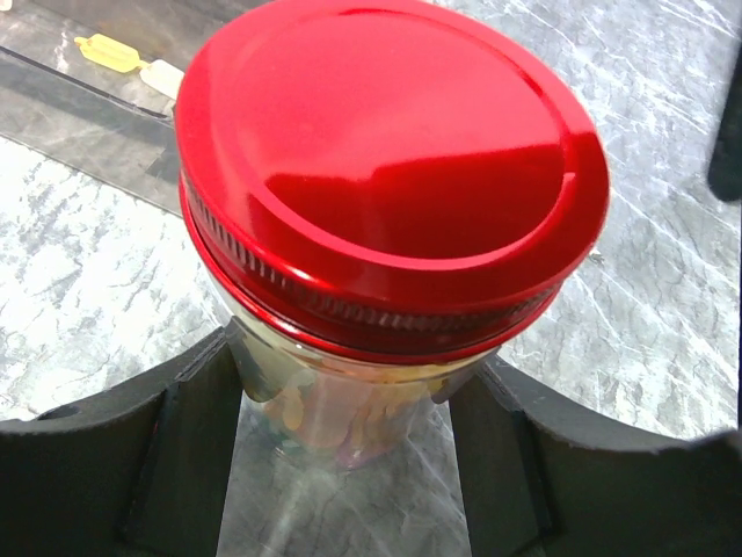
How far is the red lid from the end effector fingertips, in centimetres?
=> 9.5
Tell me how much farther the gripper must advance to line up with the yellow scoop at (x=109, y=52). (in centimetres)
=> 16.1
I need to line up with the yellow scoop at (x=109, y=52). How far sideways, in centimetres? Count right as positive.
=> -13.3
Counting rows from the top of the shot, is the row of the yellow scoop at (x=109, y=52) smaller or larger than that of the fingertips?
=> smaller
